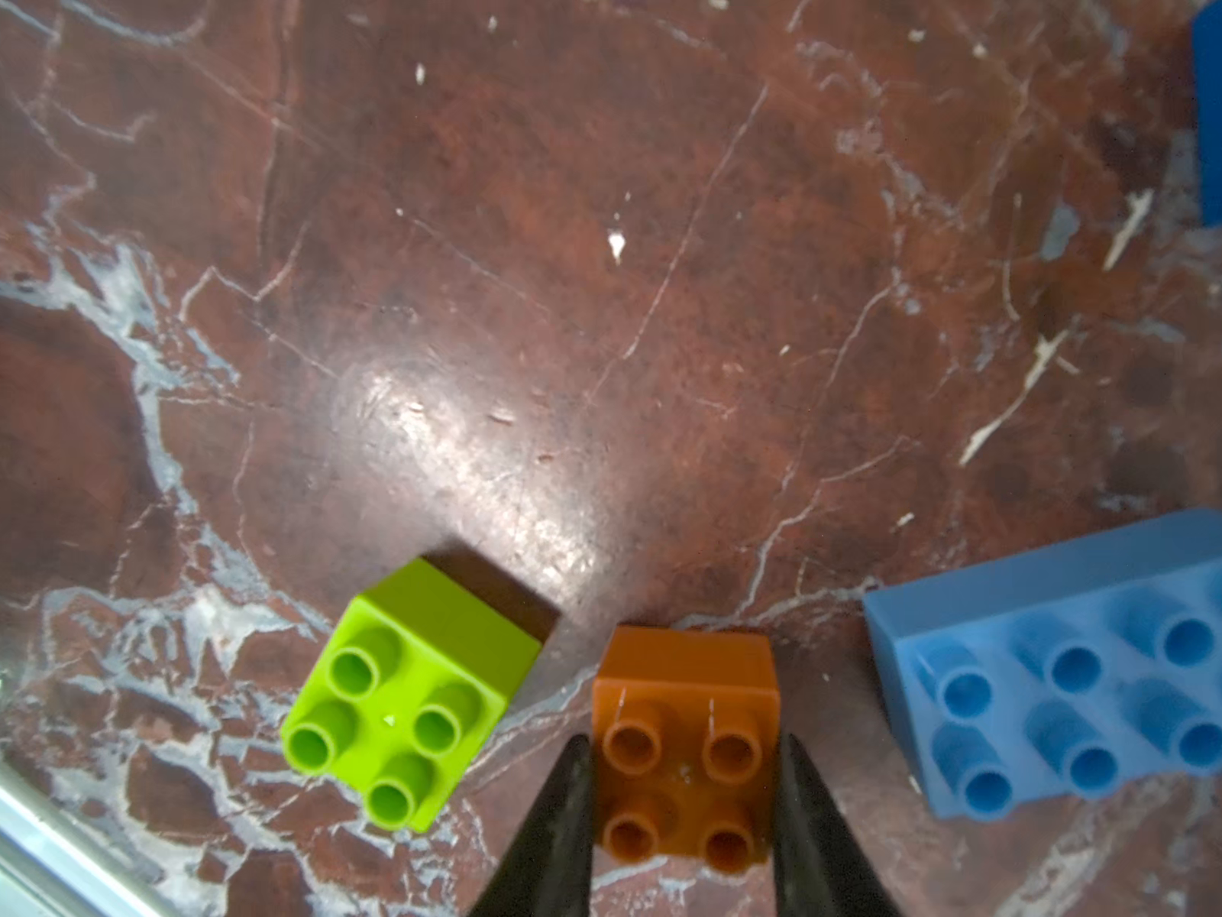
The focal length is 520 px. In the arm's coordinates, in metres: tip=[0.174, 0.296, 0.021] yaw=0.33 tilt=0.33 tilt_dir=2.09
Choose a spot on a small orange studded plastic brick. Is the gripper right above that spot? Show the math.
Small orange studded plastic brick: at (685, 690)
Where the gripper would land: (683, 756)
Gap right in the picture ~ 0.001 m
Gap up in the picture ~ 0.015 m
Picture right, in the arm's axes = (cos(yaw), sin(yaw)) = (cos(0.33), sin(0.33)) = (0.946, 0.324)
Picture up, in the arm's axes = (-sin(yaw), cos(yaw)) = (-0.324, 0.946)
Move = gap right * picture right + gap up * picture up = 0.001 * (0.946, 0.324) + 0.015 * (-0.324, 0.946) = (-0.004, 0.015) m
Goal = tip + move = (0.174, 0.296) + (-0.004, 0.015) = (0.170, 0.311) m
Length of the move = sqrt((-0.004)**2 + 0.015**2) = 0.016 m
Lined up (within 0.02 m)? 0.016 < 0.02, so yes
